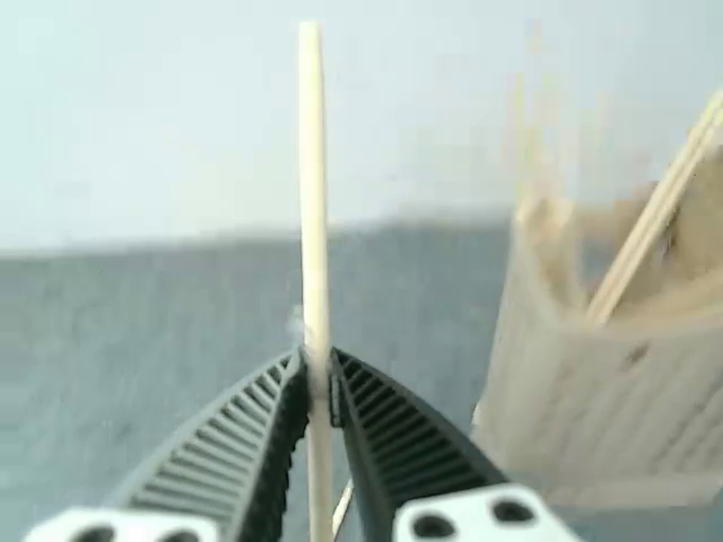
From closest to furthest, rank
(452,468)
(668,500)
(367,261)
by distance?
(452,468), (668,500), (367,261)

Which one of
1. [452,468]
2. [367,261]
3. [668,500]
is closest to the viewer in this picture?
[452,468]

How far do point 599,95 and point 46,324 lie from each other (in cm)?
49.2

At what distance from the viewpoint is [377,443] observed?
0.10 metres

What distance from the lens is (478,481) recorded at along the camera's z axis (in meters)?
0.09

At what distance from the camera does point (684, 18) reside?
15.13 inches

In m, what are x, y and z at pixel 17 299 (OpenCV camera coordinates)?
(-0.284, 0.021, 0.423)

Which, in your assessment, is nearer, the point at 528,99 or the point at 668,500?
the point at 668,500

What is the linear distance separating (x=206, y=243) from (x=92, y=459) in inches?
7.50

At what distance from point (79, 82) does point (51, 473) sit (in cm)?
32.4

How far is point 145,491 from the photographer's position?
0.08m

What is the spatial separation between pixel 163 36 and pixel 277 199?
0.16 meters

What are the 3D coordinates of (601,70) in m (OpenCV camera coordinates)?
(0.198, -0.168, 0.421)

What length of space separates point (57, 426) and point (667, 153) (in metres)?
0.55

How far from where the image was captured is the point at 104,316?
40.3cm

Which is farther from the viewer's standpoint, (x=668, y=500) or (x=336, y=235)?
(x=336, y=235)

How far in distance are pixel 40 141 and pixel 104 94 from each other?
0.310 ft

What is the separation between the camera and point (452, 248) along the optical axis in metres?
0.42

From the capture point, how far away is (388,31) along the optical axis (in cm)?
40.4

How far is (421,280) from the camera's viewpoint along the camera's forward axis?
15.70 inches

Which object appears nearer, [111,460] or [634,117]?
[111,460]

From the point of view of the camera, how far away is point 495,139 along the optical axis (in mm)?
473

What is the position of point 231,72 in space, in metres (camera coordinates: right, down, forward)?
(-0.110, -0.172, 0.435)
